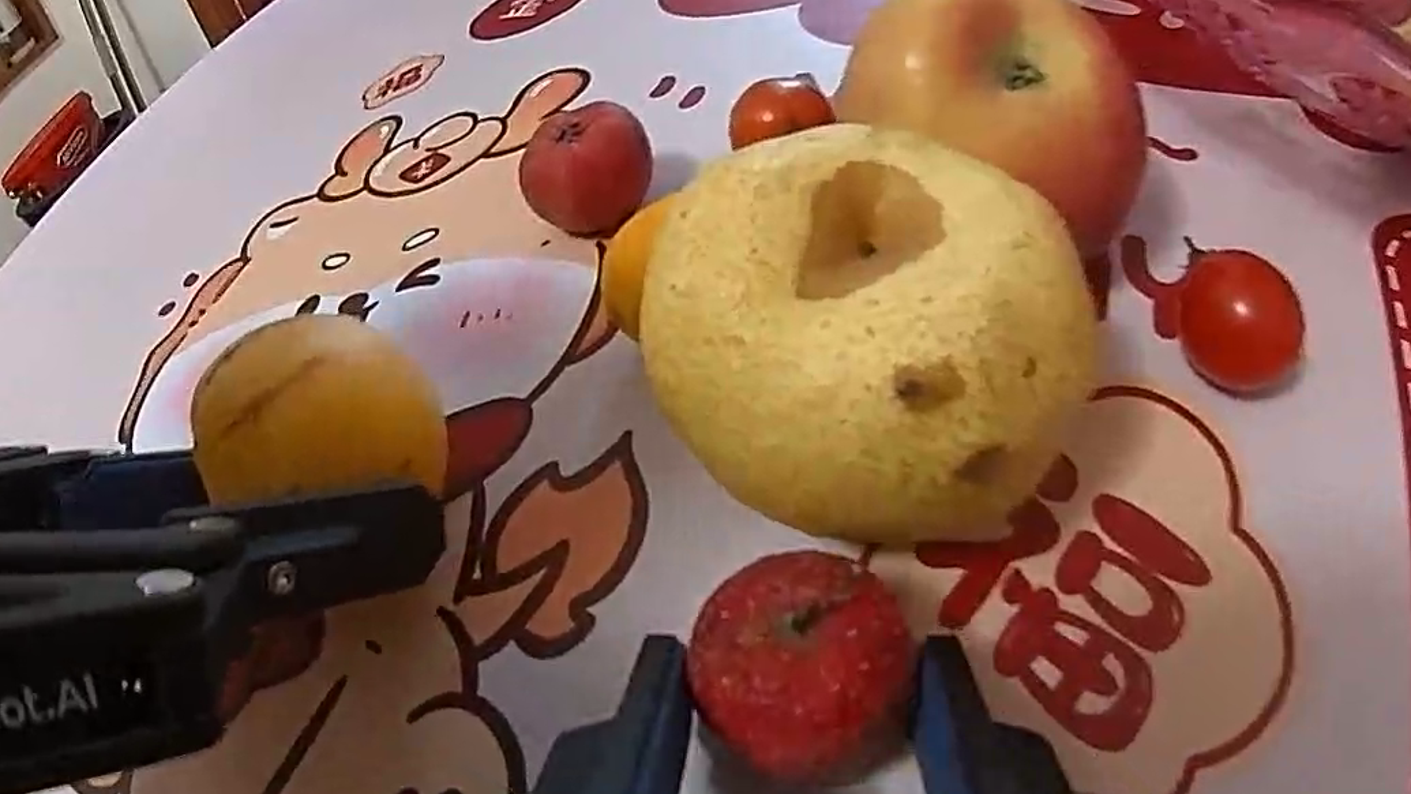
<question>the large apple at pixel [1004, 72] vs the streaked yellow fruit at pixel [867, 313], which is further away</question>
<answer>The large apple.</answer>
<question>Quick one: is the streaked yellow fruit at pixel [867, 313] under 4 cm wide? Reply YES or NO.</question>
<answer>NO.</answer>
